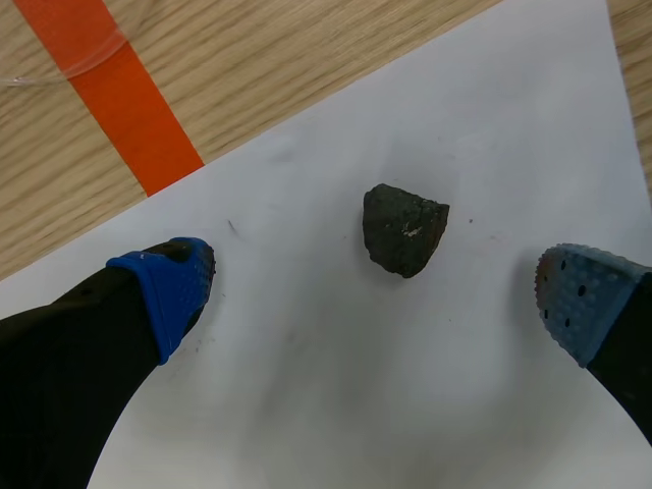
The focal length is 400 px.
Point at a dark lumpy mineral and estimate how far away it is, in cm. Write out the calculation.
Pixel: (404, 228)
Endpoints: (386, 269), (411, 194)
Apparent size = √((411 − 386)² + (269 − 194)²) = 79 px
True size ≈ 2.2 cm
Distance = focal length × true size ÷ apparent size = 400 × 2.2 ÷ 79 = 11.1 cm
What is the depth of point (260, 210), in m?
0.12
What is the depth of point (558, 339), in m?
0.10
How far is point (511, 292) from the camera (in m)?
0.13
